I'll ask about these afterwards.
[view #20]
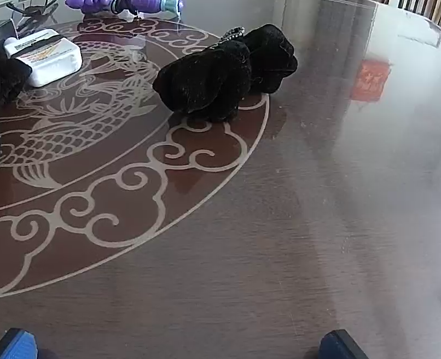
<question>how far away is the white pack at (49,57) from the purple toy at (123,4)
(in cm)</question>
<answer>14.5 centimetres.</answer>
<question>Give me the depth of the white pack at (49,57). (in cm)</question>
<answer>23.4 centimetres.</answer>
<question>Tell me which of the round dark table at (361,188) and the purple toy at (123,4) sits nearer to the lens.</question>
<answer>The round dark table.</answer>
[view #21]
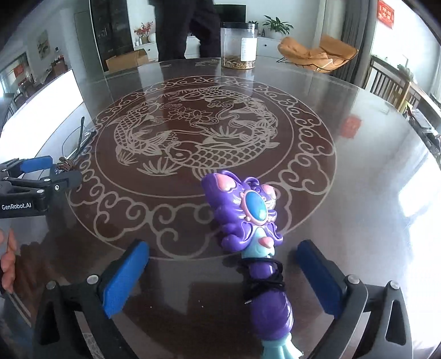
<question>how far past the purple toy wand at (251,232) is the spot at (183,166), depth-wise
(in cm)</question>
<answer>6.5 centimetres.</answer>
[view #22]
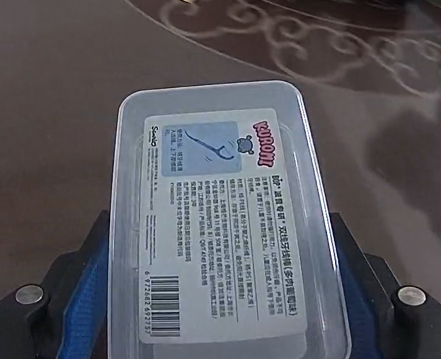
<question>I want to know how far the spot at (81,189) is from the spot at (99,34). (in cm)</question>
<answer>10.2 centimetres.</answer>
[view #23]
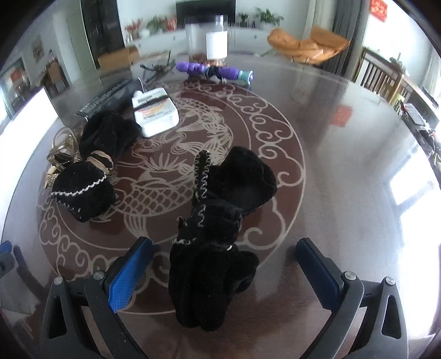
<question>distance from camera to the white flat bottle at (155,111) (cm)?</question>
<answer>17.6 centimetres.</answer>
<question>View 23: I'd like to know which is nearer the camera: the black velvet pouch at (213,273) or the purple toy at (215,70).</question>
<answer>The black velvet pouch.</answer>
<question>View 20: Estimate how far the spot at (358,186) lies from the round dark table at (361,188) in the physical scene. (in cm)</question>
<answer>0.2 centimetres.</answer>
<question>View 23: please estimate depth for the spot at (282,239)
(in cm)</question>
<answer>12.1 centimetres.</answer>
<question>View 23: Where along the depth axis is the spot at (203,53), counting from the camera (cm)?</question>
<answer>25.3 centimetres.</answer>
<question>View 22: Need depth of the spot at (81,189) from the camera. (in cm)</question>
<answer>16.8 centimetres.</answer>
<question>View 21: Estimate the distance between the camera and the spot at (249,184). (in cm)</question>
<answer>11.7 centimetres.</answer>
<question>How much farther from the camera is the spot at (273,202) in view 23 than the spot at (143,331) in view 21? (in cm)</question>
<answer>6.1 centimetres.</answer>
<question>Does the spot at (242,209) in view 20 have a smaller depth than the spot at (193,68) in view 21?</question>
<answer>Yes.</answer>
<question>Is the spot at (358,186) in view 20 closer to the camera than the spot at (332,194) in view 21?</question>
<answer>No.</answer>
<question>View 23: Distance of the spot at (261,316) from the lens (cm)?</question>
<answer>9.1 centimetres.</answer>
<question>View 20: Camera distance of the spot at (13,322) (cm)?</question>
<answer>10.9 centimetres.</answer>
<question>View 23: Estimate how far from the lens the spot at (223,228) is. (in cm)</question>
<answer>8.4 centimetres.</answer>
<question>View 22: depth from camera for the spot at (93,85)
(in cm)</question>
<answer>19.5 centimetres.</answer>
